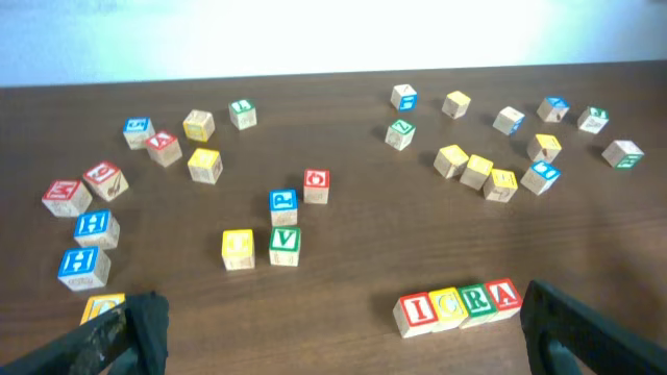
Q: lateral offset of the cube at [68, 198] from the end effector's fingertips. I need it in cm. left: 29.3
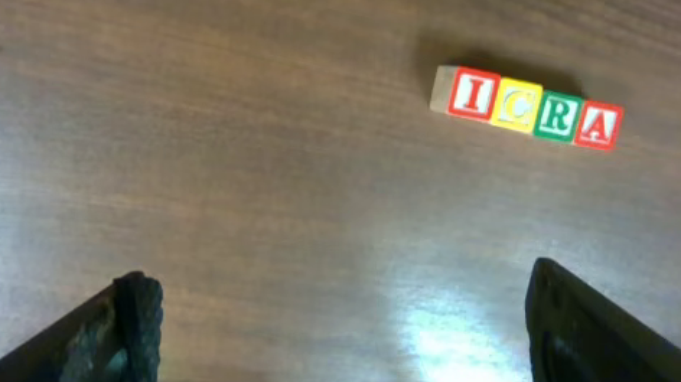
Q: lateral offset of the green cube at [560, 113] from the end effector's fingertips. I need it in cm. right: 14.9
